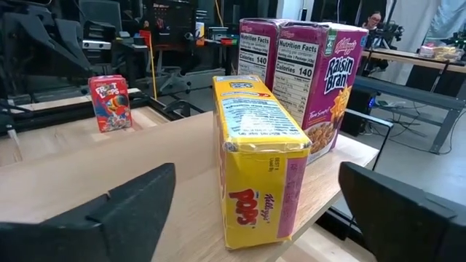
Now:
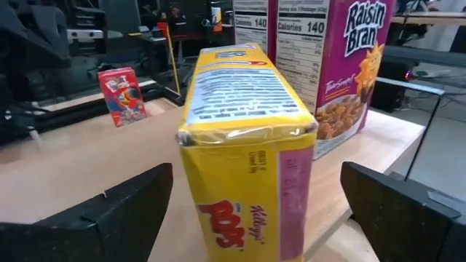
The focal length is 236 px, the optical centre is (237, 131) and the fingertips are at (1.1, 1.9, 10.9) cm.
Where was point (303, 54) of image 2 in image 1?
[294, 90]
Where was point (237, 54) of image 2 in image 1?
[247, 86]
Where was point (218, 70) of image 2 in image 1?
[238, 99]
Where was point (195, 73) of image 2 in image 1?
[218, 97]
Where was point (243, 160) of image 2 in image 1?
[266, 162]
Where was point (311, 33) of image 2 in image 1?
[301, 75]
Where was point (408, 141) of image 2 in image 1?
[366, 161]
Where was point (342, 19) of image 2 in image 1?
[324, 68]
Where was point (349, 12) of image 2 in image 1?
[329, 64]
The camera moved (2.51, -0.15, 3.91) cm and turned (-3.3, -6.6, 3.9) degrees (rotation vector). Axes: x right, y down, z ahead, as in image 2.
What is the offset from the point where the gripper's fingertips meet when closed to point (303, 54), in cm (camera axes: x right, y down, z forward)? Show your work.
In image 1: (294, 90)
Lens distortion: small
Corrected for the turn = (294, 90) rotated by (3.3, 6.6, -3.9) degrees = (321, 69)
Disparity in x = 321 - 303 = 18 px
Pixels from centre = 321 - 237 = 84 px
Depth = (focal length * move right - pixels from centre * move ahead) / disparity = (236 * 2.51 - 84 * 3.91) / 18 = (592.36 - 328.44) / 18 = 263.92 / 18 = 14.7 cm
Right of the camera = (x - centre x) * depth / focal length = (303 - 237) * 14.7 / 236 = 4.1 cm
Down from the camera = (y - centre y) * depth / focal length = (54 - 131) * 14.7 / 236 = -4.8 cm
From the fingertips = (right, down, depth) - fingertips = (4.1, -4.8, 14.7) - (1.1, 1.9, 10.9) = (3.0, -6.7, 3.8) cm
Between the fingers? no
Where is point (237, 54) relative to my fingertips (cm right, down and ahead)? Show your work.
In image 1: (247, 86)
Lens distortion: small
Corrected for the turn = (247, 86) rotated by (3.3, 6.6, -3.9) degrees = (271, 70)
Disparity in x = 271 - 237 = 34 px
Pixels from centre = 271 - 237 = 34 px
Depth = (focal length * move right - pixels from centre * move ahead) / disparity = (236 * 2.51 - 34 * 3.91) / 34 = (592.36 - 132.94) / 34 = 459.42 / 34 = 13.5 cm
Right of the camera = (x - centre x) * depth / focal length = (237 - 237) * 13.5 / 236 = 0.0 cm
Down from the camera = (y - centre y) * depth / focal length = (54 - 131) * 13.5 / 236 = -4.4 cm
From the fingertips = (right, down, depth) - fingertips = (0.0, -4.4, 13.5) - (1.1, 1.9, 10.9) = (-1.1, -6.3, 2.6) cm
Between the fingers? no
